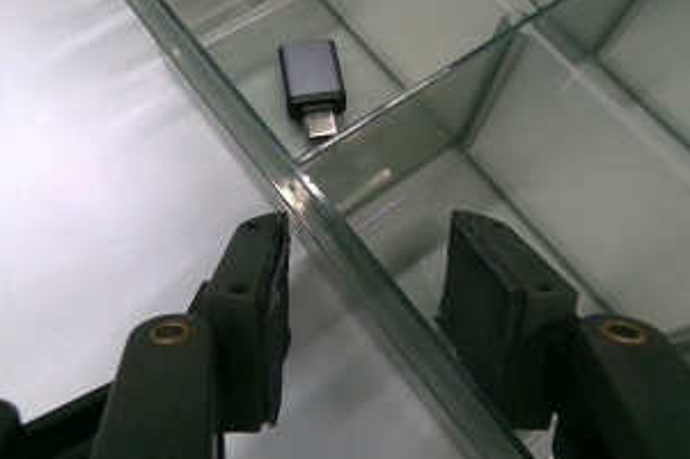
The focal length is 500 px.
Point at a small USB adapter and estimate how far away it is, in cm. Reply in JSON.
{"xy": [308, 56], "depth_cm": 12.2}
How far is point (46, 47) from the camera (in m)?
0.13
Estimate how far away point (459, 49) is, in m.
0.10
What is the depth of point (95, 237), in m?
0.11
